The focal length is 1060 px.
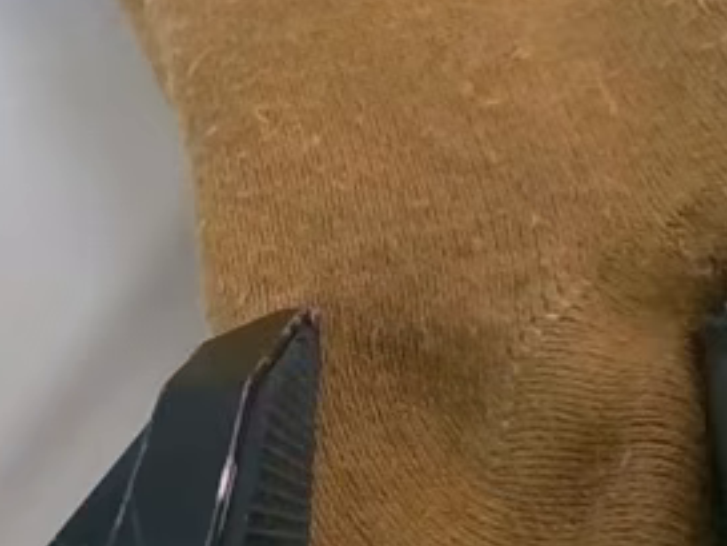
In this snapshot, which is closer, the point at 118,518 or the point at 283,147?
the point at 118,518

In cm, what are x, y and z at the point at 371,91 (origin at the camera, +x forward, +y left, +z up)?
(10.5, -0.1, 1.8)

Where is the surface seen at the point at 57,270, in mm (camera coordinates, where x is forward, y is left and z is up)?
(134, 38, 0)

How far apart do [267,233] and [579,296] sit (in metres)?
0.03

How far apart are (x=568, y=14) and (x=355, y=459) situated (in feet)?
0.15

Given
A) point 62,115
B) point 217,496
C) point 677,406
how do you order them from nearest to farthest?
point 217,496, point 677,406, point 62,115

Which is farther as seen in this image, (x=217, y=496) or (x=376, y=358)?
(x=376, y=358)

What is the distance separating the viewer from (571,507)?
0.09 meters

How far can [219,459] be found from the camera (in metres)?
0.07

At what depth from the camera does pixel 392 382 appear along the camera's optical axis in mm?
98

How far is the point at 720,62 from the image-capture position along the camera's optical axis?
0.09 m

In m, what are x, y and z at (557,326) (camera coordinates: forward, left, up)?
(0.093, -0.017, -0.005)

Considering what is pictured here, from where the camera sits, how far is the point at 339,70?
10.7 cm

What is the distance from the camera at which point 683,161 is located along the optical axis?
0.305 ft

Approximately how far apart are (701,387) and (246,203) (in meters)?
0.05

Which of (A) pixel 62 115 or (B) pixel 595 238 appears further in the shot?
(A) pixel 62 115

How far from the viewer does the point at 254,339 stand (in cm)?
8.7

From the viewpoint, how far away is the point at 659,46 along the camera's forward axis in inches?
3.78

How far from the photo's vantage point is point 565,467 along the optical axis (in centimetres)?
9.0

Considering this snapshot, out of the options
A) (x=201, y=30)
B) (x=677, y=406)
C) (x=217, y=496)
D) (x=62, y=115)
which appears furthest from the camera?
(x=62, y=115)

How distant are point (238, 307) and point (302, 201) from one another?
12 mm

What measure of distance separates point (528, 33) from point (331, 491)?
4.8cm
